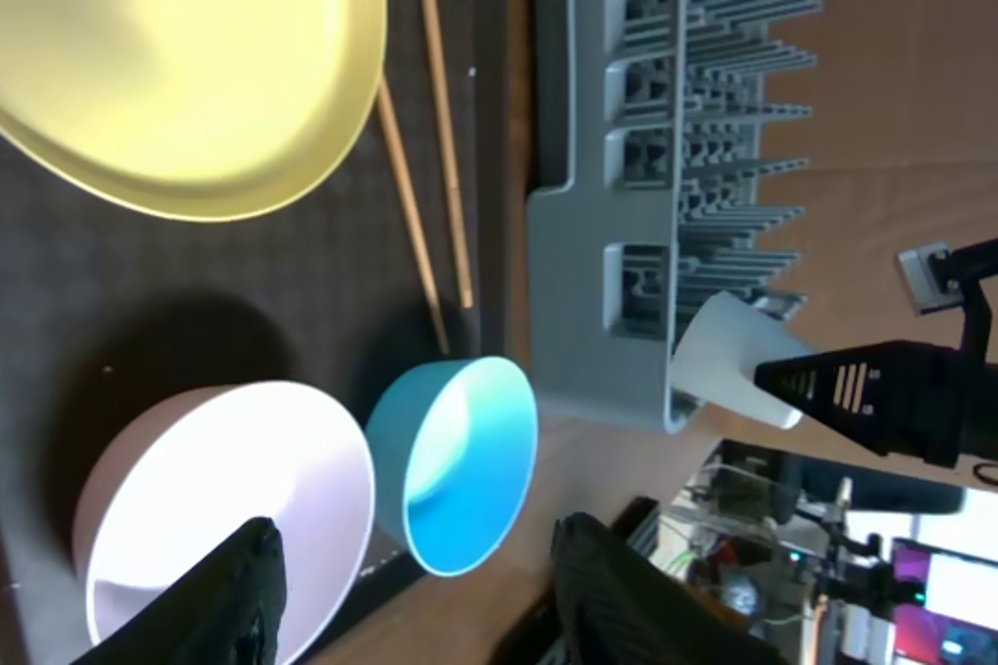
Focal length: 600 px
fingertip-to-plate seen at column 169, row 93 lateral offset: left by 90 millimeters
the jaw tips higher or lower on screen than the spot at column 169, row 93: lower
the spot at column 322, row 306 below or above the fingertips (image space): above
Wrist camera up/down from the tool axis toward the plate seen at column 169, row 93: up
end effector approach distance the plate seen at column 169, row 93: 166 millimeters
